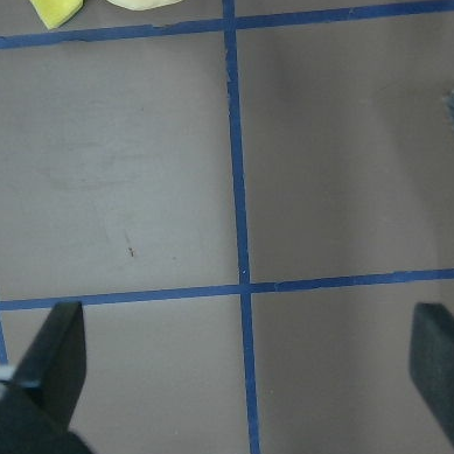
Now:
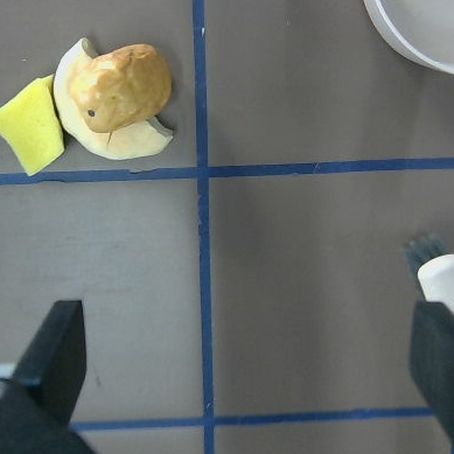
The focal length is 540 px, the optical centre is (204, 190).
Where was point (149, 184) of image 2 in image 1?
[174, 40]
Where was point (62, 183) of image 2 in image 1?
[83, 43]
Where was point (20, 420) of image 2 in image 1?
on the gripper
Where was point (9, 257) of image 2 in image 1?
[34, 124]
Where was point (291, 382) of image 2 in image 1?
[329, 244]
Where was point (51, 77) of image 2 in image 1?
out of view
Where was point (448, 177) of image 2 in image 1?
out of view
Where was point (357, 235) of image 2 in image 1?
[396, 85]
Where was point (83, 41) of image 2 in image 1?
out of view
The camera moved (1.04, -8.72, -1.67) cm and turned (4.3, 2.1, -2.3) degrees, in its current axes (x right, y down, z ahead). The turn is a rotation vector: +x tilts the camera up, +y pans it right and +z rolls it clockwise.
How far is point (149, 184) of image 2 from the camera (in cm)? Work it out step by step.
Match in image 1: (174, 40)
Lens distortion: small
Corrected for the turn = (174, 40) rotated by (-4.3, -2.1, 2.3) degrees = (160, 81)
Parallax in y = 81 - 184 = -103 px
Pixels from centre = 81 - 190 = -109 px
Depth = (focal length · move down - pixels from centre · move ahead) / parallax = (540 · (-8.72) - (-109) · (-1.67)) / (-103) = (-4708.8 - 182.03) / (-103) = -4890.83 / (-103) = 47.5 cm
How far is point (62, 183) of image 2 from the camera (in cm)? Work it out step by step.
Match in image 1: (83, 43)
Lens distortion: small
Corrected for the turn = (83, 43) rotated by (-4.3, -2.1, 2.3) degrees = (70, 80)
Parallax in y = 80 - 183 = -103 px
Pixels from centre = 80 - 190 = -110 px
Depth = (focal length · move down - pixels from centre · move ahead) / parallax = (540 · (-8.72) - (-110) · (-1.67)) / (-103) = (-4708.8 - 183.7) / (-103) = -4892.5 / (-103) = 47.5 cm
